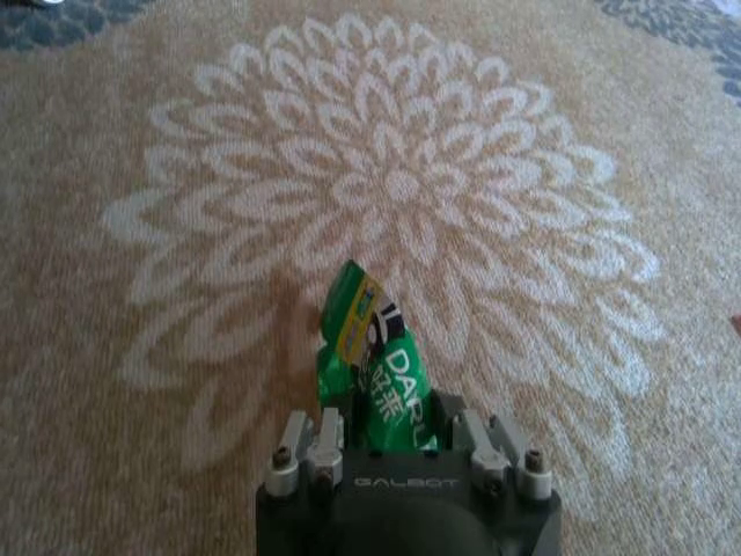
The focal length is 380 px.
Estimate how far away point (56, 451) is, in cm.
19.6
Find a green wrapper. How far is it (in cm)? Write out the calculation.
Position in the image: (368, 361)
Opposite edges: (317, 362), (416, 351)
Size in the image = √((416 − 317)² + (362 − 351)²) = 100 px
Physical size ≈ 5.4 cm
Depth = focal length × physical size ÷ size in the image = 380 × 5.4 ÷ 100 = 20.5 cm
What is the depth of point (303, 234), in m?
0.283
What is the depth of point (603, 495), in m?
0.220
